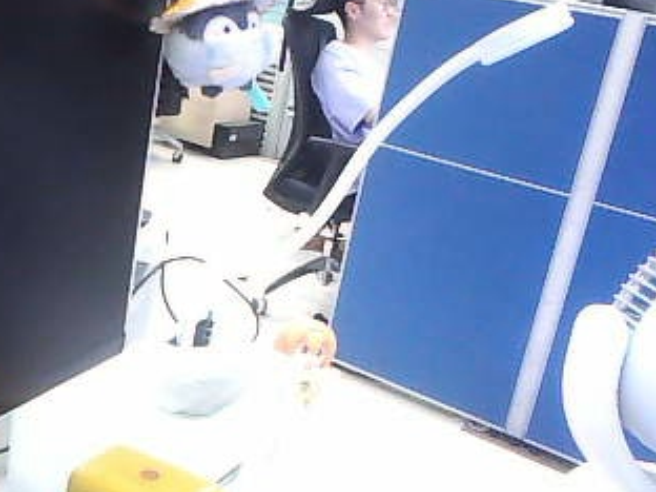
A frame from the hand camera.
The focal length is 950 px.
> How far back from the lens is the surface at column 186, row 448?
approx. 66.5 cm
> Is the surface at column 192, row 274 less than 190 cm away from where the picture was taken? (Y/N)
Y
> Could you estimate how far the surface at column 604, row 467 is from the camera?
approx. 78.4 cm
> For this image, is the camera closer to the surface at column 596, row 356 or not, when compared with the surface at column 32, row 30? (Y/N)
N
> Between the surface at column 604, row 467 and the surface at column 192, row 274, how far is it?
approx. 37.4 cm
